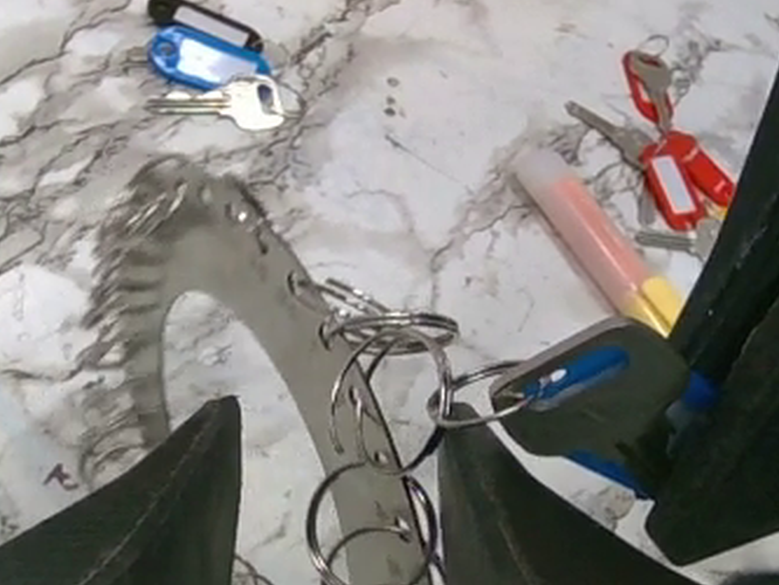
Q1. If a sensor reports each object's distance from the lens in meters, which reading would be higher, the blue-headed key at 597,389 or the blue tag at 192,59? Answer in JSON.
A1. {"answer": "the blue tag"}

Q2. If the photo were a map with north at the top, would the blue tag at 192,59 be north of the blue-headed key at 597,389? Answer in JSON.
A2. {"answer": "yes"}

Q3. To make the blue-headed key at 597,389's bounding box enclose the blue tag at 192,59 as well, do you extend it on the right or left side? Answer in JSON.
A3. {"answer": "left"}

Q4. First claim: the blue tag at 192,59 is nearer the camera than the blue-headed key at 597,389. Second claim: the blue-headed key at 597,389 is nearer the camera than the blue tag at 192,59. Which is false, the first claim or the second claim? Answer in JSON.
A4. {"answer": "the first claim"}

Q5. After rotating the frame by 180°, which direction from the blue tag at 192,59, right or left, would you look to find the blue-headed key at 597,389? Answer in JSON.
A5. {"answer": "left"}

